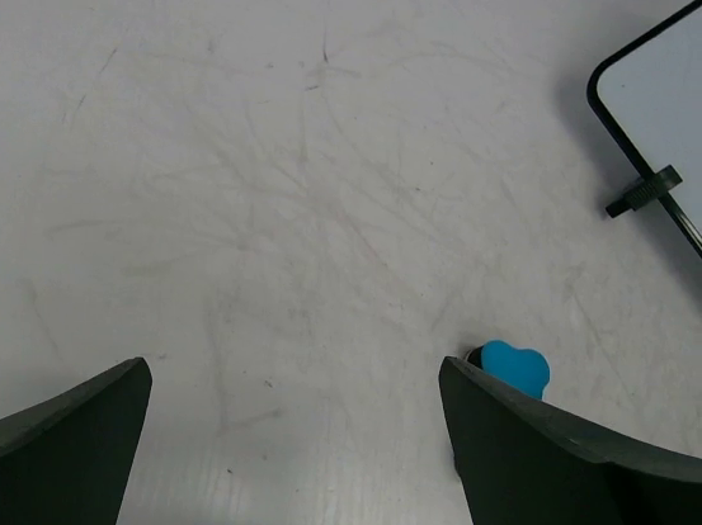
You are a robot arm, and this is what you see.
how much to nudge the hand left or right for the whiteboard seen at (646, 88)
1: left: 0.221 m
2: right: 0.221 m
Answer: 2: right: 0.221 m
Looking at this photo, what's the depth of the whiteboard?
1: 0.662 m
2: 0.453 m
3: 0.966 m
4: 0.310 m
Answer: 4: 0.310 m
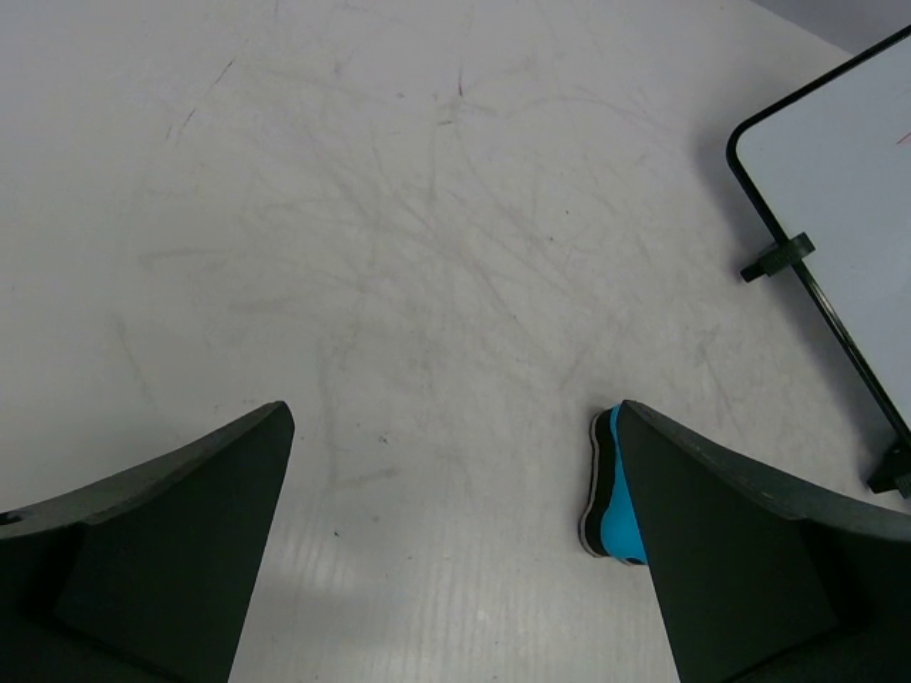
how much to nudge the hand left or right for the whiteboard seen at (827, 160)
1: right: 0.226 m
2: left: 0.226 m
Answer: 1: right: 0.226 m
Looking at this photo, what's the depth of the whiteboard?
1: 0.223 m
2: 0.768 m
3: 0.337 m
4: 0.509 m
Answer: 3: 0.337 m
